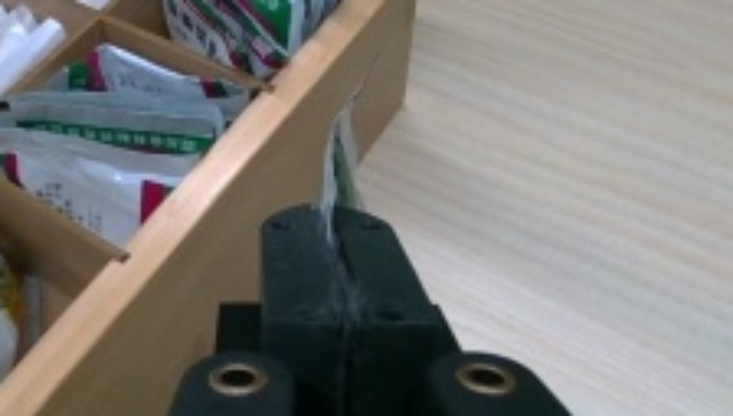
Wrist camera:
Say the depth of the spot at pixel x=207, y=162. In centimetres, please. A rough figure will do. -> About 20 cm.
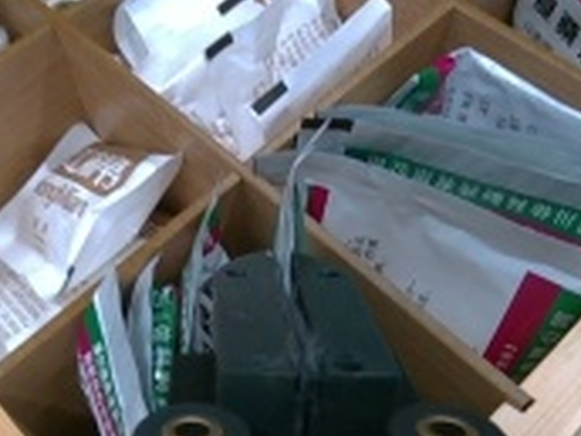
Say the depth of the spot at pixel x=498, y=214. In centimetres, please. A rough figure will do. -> About 15 cm.
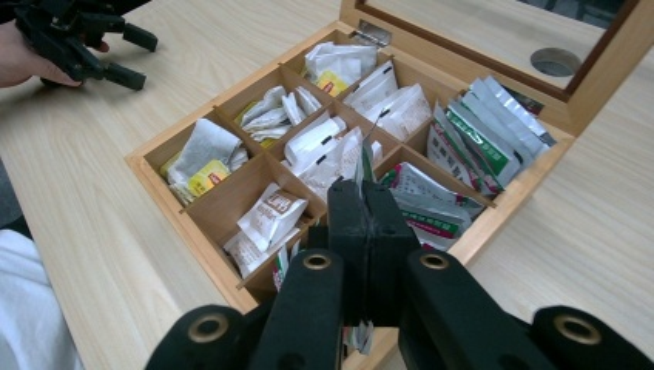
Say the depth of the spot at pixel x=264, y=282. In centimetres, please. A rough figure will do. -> About 21 cm.
